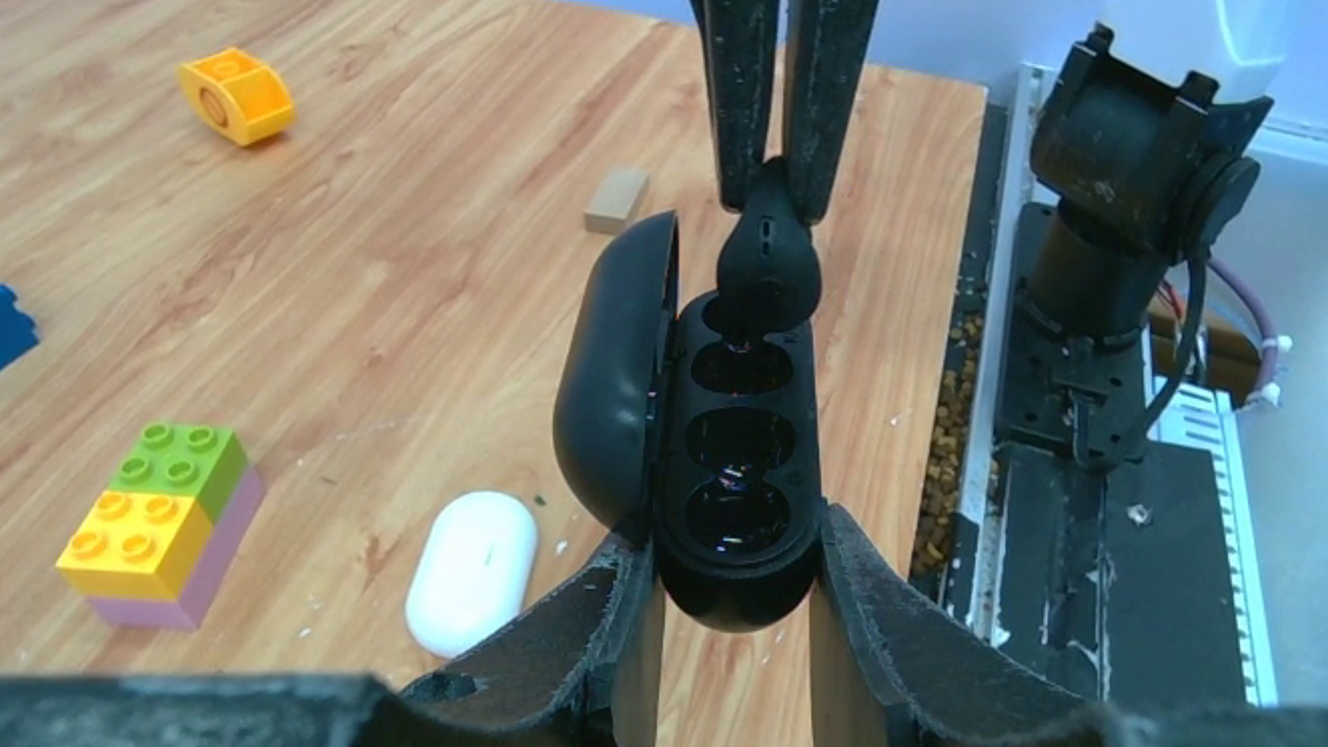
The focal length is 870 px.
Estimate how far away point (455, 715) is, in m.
0.06
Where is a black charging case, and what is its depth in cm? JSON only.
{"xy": [744, 455], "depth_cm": 13.5}
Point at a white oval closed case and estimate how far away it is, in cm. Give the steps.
Location: (471, 567)
Edges: (422, 556), (525, 594)
Span in the image = sqrt((525 - 422)^2 + (594 - 556)^2) = 110 px
Real span ≈ 4.0 cm
Distance from the camera = focal length * real span / span in the image = 870 * 4.0 / 110 = 31.6 cm
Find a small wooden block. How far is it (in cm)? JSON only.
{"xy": [617, 197], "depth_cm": 49.1}
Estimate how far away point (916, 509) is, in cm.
37.6
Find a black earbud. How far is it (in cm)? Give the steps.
Location: (770, 263)
Edges: (755, 339), (788, 190)
Span in the image = sqrt((788 - 755)^2 + (339 - 190)^2) = 153 px
Real span ≈ 2.3 cm
Distance from the camera = focal length * real span / span in the image = 870 * 2.3 / 153 = 13.1 cm
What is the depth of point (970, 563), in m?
0.36
